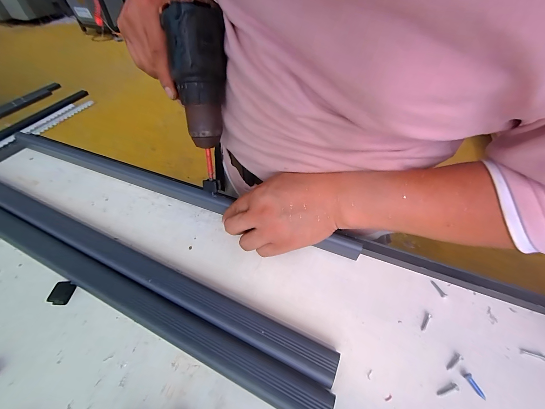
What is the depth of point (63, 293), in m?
0.256
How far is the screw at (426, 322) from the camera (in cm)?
24.8
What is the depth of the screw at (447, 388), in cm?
21.1
